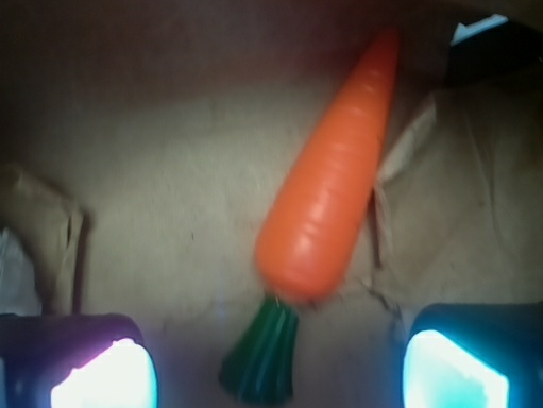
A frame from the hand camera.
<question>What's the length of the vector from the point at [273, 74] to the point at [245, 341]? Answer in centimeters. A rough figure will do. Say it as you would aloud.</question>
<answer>nine centimetres</answer>
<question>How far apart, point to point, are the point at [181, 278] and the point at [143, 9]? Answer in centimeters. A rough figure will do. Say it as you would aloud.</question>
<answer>eight centimetres</answer>
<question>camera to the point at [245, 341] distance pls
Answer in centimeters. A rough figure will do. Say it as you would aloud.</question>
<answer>ten centimetres</answer>
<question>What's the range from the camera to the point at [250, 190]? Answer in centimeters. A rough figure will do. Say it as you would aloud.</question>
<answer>twelve centimetres</answer>
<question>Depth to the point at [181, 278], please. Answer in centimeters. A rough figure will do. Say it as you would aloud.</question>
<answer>eleven centimetres</answer>
